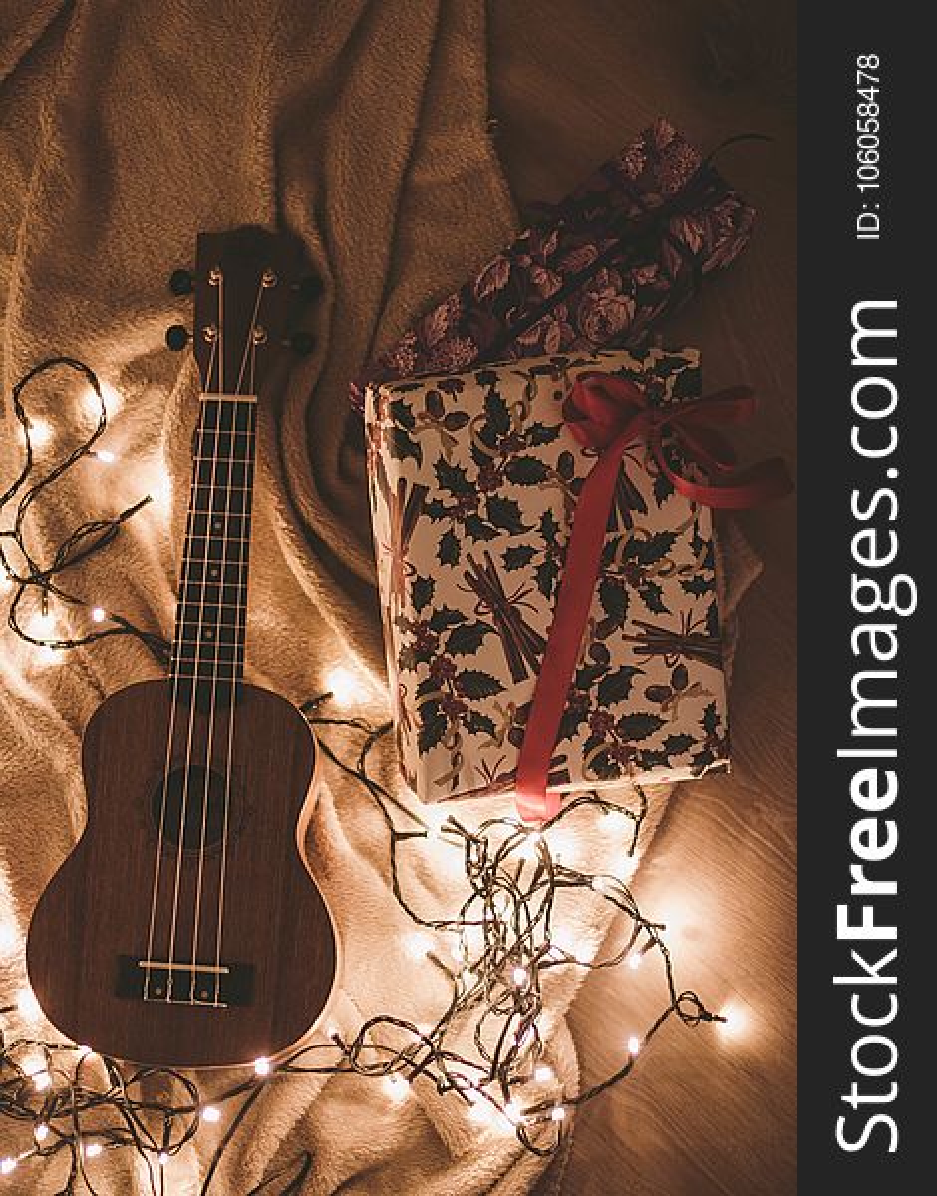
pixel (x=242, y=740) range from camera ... 1.34 metres
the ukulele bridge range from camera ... 1.32 metres
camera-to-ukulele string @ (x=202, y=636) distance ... 1.34 metres
